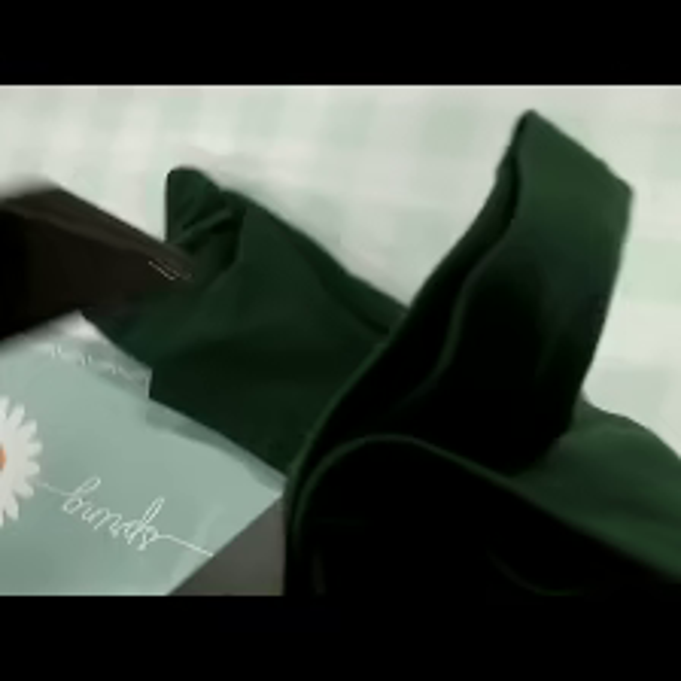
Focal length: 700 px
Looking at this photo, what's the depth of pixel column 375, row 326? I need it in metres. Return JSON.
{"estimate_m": 0.499}
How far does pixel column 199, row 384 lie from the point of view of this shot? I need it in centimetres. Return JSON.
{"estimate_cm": 54.3}
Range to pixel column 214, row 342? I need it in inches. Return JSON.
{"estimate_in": 20.8}
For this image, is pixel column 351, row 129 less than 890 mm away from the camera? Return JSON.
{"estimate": true}
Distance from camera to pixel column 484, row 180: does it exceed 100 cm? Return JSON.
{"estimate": false}
